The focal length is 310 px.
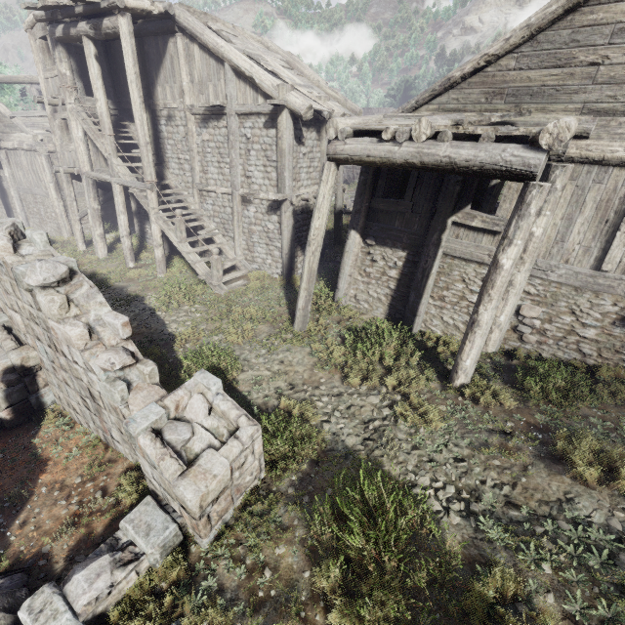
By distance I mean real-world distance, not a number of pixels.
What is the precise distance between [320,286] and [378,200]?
3.81 meters

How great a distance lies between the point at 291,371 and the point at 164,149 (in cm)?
1244

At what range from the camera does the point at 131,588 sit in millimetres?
3896

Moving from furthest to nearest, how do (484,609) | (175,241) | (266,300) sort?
(175,241)
(266,300)
(484,609)

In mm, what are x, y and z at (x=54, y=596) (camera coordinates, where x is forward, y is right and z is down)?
(3545, -2930, 3218)

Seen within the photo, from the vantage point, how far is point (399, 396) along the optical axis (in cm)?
692

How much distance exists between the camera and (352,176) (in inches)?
1304

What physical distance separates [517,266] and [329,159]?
5.18 meters

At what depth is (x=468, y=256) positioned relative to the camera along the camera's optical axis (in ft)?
26.9

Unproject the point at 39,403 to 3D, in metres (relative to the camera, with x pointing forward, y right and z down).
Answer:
(6.97, -6.09, 2.04)

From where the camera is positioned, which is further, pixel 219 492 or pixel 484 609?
pixel 219 492

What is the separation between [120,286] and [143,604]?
12.2 m

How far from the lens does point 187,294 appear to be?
11711mm

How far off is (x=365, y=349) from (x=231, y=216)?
29.2 feet

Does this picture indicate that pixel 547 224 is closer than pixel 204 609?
No

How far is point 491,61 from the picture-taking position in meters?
6.96

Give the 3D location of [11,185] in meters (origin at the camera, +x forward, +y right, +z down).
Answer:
(19.94, -19.22, -8.13)

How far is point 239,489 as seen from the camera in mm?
4809

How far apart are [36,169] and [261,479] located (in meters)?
22.5

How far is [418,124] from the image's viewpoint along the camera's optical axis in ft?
20.7

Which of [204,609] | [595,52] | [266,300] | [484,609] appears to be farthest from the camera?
[266,300]

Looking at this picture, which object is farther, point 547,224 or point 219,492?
point 547,224

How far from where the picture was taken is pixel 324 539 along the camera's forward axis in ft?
13.5
